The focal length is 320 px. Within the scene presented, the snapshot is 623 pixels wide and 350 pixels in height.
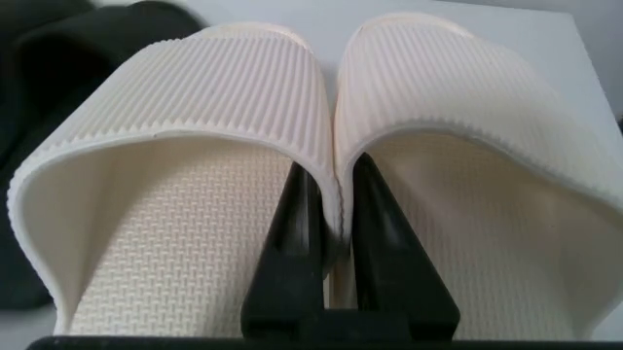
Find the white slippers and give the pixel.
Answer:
(185, 194)

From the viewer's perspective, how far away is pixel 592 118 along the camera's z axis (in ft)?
0.932
